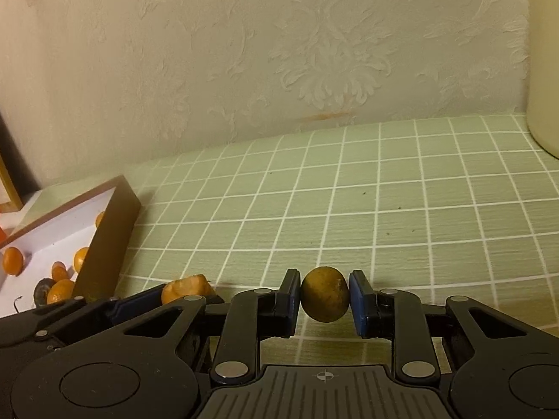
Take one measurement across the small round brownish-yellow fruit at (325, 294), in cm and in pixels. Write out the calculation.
Real span ≈ 2.3 cm
Endpoints: (325, 266), (325, 322)
Span in pixels = 322 - 266 = 56 px
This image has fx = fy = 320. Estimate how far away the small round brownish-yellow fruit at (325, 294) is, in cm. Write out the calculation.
Depth = focal length * real span / span in pixels = 320 * 2.3 / 56 = 13.1 cm
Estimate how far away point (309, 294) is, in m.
0.122
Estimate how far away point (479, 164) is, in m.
0.255
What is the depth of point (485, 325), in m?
0.075
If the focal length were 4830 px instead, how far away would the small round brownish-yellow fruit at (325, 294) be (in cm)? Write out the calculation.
Depth = focal length * real span / span in pixels = 4830 * 2.3 / 56 = 198.4 cm
